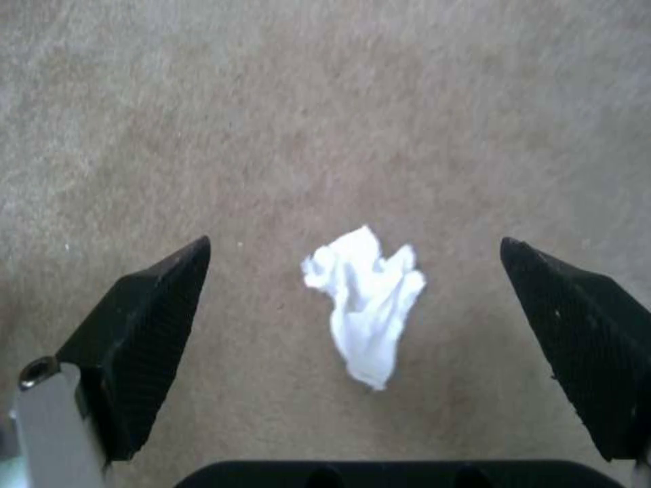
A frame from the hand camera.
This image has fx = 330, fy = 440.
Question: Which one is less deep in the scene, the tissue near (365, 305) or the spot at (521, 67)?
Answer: The tissue near (365, 305)

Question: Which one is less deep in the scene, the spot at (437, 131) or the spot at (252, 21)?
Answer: The spot at (437, 131)

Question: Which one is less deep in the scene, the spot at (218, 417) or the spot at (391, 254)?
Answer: The spot at (218, 417)

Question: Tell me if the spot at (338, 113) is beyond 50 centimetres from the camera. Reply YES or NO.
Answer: NO

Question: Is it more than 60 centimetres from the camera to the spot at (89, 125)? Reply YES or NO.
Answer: NO

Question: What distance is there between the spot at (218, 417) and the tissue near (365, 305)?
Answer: 12.3 centimetres

